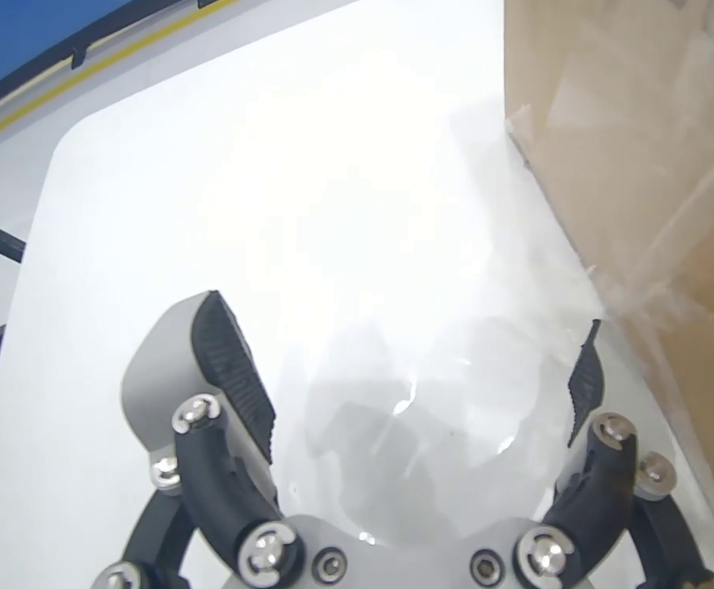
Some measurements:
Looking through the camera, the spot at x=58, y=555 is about 179 millimeters away.
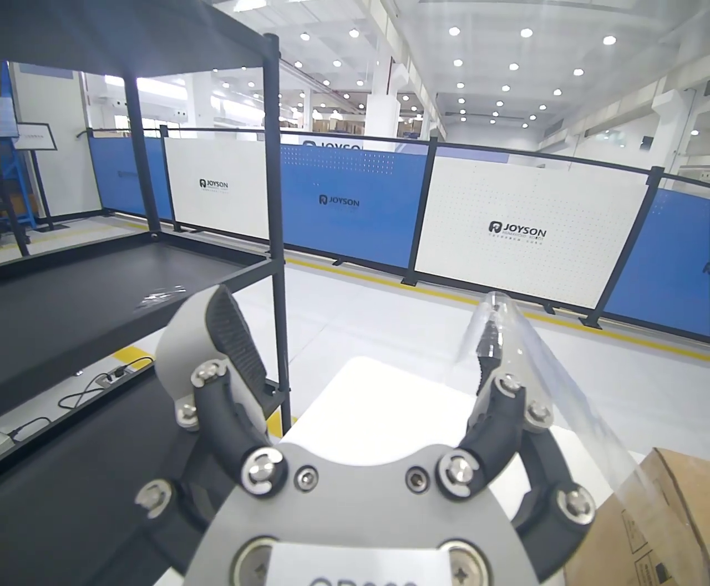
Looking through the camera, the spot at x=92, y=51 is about 304 millimeters away.
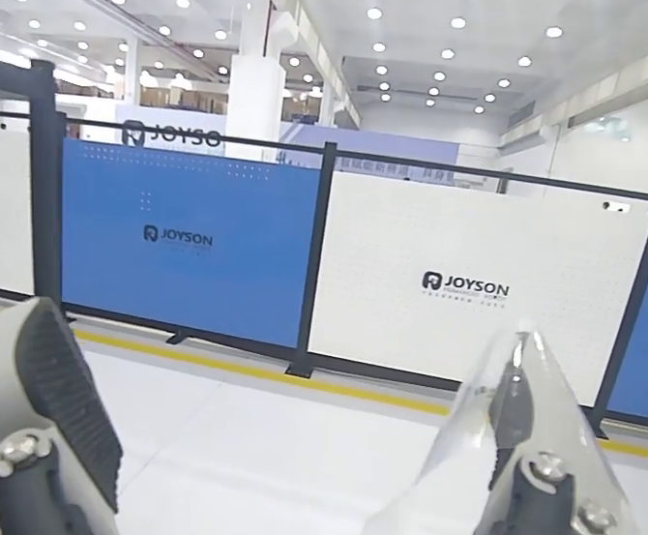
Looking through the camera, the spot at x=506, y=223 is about 2202 millimeters away.
